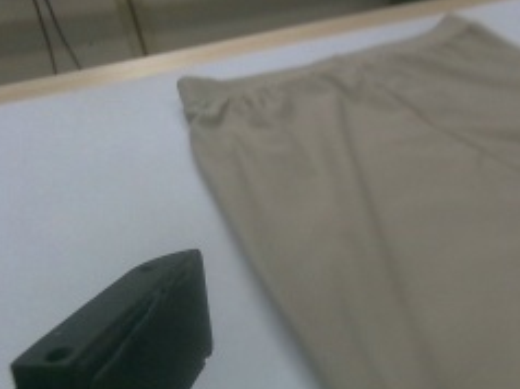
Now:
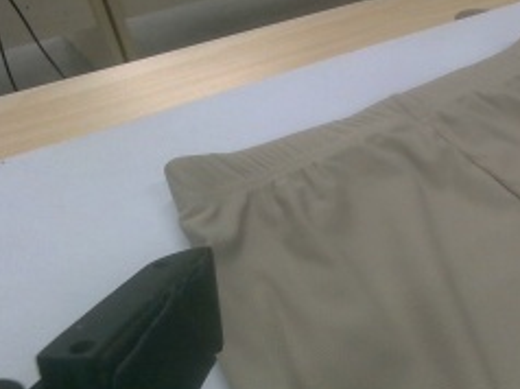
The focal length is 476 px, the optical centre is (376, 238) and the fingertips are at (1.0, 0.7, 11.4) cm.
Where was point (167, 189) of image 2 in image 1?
[177, 95]
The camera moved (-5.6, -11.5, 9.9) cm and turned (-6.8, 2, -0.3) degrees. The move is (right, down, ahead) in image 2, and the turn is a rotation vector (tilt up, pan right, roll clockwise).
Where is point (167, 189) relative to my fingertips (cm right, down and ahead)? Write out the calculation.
Same point in image 1: (177, 95)
Lens distortion: small
Corrected for the turn = (177, 95) rotated by (6.8, -2, 0.3) degrees = (149, 27)
Shift in y = 27 - 189 = -162 px
Pixels from centre = 27 - 238 = -211 px
Depth = (focal length * move down - pixels from centre * move ahead) / shift = (476 * (-11.5) - (-211) * 9.9) / (-162) = (-5474 - (-2088.9)) / (-162) = -3385.1 / (-162) = 20.9 cm
Right of the camera = (x - centre x) * depth / focal length = (167 - 376) * 20.9 / 476 = -9.2 cm
Down from the camera = (y - centre y) * depth / focal length = (189 - 238) * 20.9 / 476 = -2.2 cm
Offset = (right, down, depth) - fingertips = (-9.2, -2.2, 20.9) - (1.0, 0.7, 11.4) = (-10.2, -2.9, 9.5) cm
Would closing now pinch that exact spot? no
